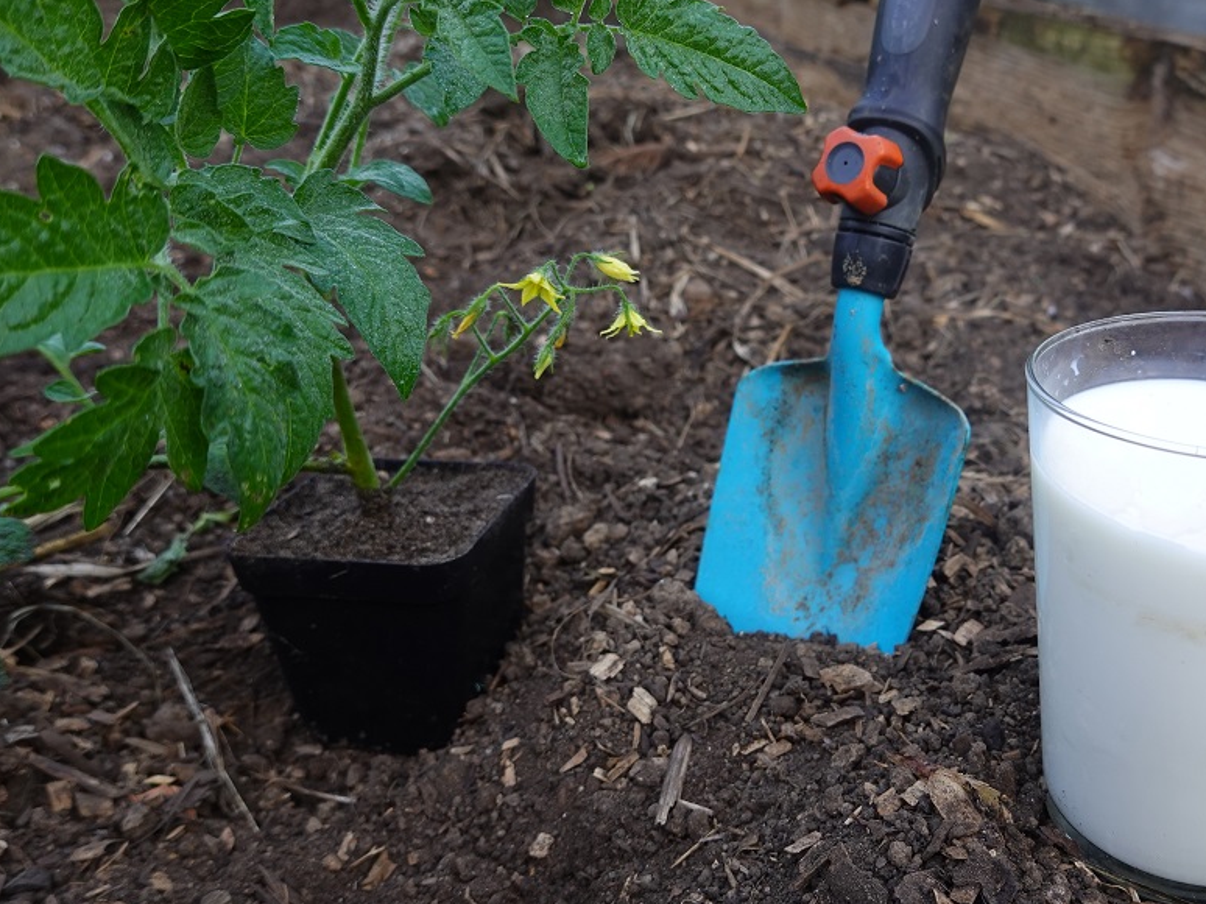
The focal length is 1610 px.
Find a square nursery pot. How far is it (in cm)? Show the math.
Position in the image: (388, 596)
Edges: (295, 708), (516, 465)
Apparent span = √((516 − 295)² + (708 − 465)²) = 328 px
True span ≈ 8.2 cm
Distance = focal length × true span / apparent span = 1610 × 8.2 / 328 = 40.2 cm
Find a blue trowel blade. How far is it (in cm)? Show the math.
Position in the image: (832, 493)
Edges: (790, 635), (881, 303)
Apparent span = √((881 − 790)² + (635 − 303)²) = 344 px
True span ≈ 9.6 cm
Distance = focal length × true span / apparent span = 1610 × 9.6 / 344 = 44.9 cm
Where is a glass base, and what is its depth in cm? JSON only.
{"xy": [1186, 890], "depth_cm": 33.6}
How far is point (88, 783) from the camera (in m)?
0.399
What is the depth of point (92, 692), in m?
0.425
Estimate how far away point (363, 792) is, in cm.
40.7
